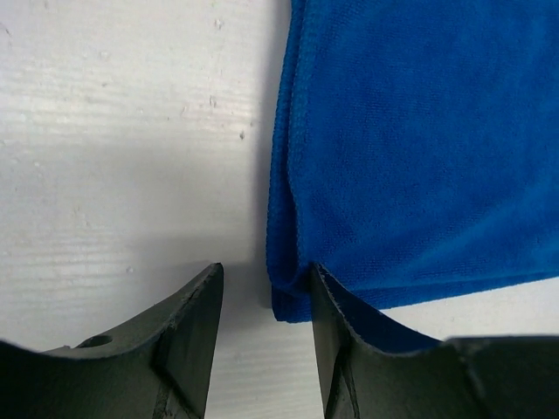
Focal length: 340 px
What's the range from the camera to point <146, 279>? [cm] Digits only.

14.2

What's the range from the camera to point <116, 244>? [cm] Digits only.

13.6

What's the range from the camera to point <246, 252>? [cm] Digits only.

15.4

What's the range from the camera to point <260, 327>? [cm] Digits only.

16.2

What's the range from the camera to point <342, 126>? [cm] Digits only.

14.8

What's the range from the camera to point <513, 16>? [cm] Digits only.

17.0

